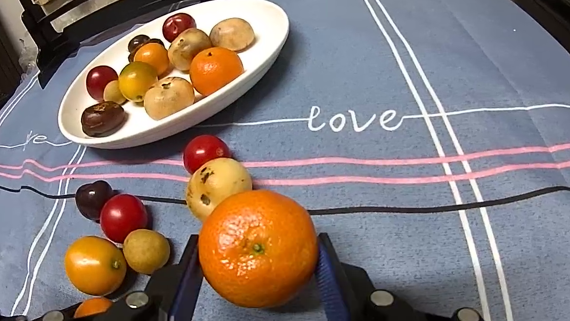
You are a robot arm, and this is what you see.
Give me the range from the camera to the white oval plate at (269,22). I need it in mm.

284 mm, roughly.

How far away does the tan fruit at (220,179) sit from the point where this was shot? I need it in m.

0.153 m.

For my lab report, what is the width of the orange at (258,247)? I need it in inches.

About 1.7 in.

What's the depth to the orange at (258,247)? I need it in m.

I'd say 0.094 m.

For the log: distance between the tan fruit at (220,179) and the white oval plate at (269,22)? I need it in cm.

Just about 20.5 cm.

